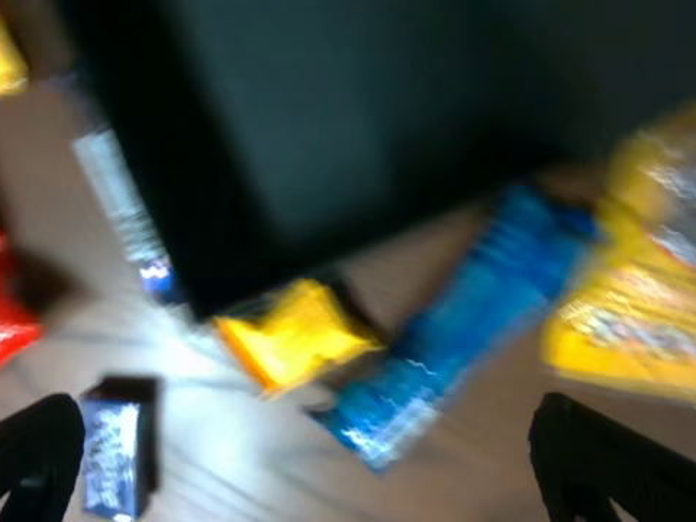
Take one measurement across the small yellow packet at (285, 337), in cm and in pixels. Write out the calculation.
Actual span ~ 6.3 cm
Opposite edges: (240, 360), (342, 311)
Span in pixels = sqrt((342 - 240)**2 + (360 - 311)**2) = 113 px
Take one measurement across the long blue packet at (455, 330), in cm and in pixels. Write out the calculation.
Actual span ~ 17.4 cm
Opposite edges: (352, 450), (563, 207)
Span in pixels = sqrt((563 - 352)**2 + (450 - 207)**2) = 322 px
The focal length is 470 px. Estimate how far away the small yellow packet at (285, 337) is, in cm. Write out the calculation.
Depth = focal length * actual span / span in pixels = 470 * 6.3 / 113 = 26.2 cm
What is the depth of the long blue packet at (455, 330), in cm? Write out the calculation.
Depth = focal length * actual span / span in pixels = 470 * 17.4 / 322 = 25.4 cm
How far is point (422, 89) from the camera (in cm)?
25.8
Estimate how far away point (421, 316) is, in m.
0.27
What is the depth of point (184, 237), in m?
0.22
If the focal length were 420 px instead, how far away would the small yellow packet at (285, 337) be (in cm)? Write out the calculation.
Depth = focal length * actual span / span in pixels = 420 * 6.3 / 113 = 23.4 cm
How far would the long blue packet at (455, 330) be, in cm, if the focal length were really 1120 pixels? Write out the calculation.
Depth = focal length * actual span / span in pixels = 1120 * 17.4 / 322 = 60.5 cm
